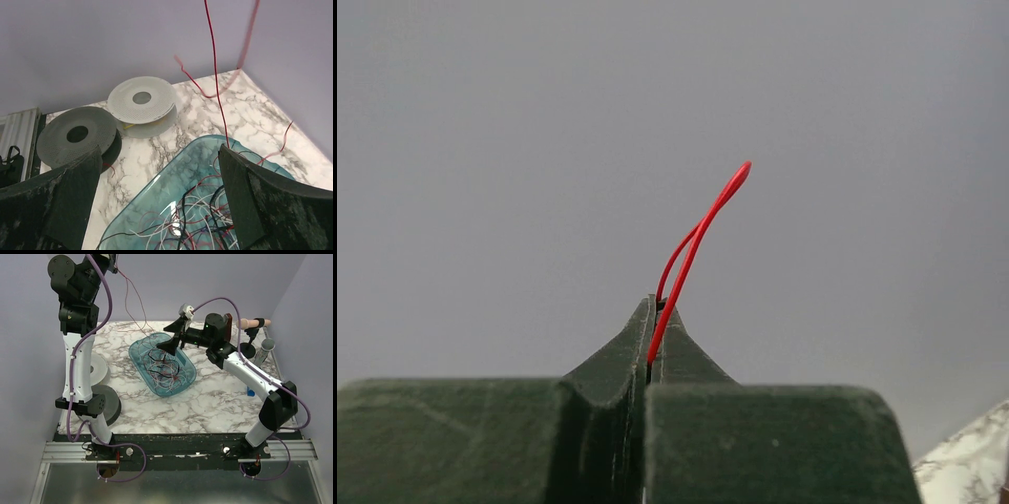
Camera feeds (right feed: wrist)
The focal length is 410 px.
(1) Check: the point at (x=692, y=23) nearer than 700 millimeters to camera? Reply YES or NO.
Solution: YES
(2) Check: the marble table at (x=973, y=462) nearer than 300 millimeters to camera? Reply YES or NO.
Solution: NO
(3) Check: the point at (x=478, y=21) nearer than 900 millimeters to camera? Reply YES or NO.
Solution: YES
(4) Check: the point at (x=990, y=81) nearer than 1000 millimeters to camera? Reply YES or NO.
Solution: YES
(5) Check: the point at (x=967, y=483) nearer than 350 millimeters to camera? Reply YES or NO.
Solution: NO
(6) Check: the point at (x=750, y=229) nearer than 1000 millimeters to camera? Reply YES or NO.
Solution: YES
